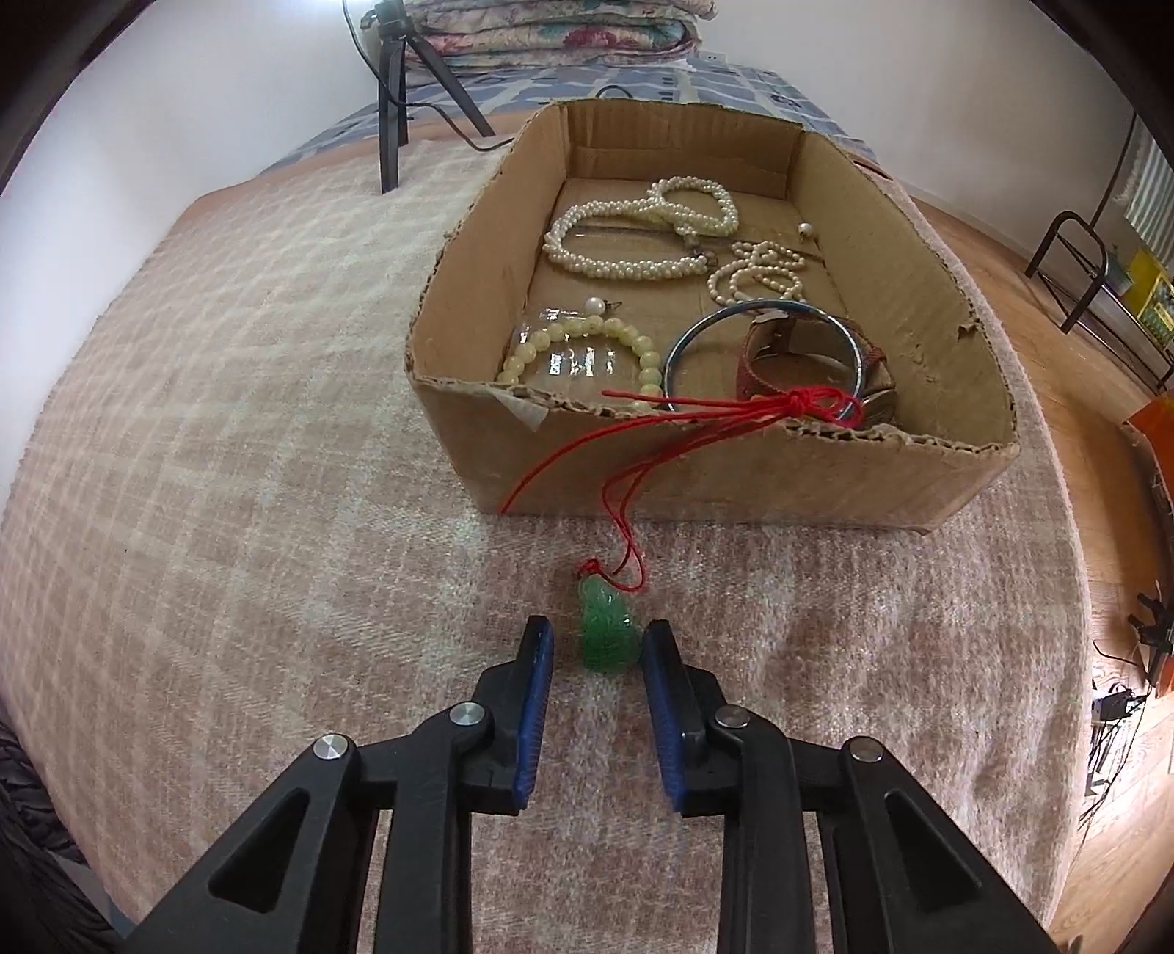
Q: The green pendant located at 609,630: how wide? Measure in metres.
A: 0.014
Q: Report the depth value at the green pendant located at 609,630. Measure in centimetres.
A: 12.3
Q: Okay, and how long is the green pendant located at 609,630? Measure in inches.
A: 1.0
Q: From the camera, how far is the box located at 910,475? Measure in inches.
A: 3.5
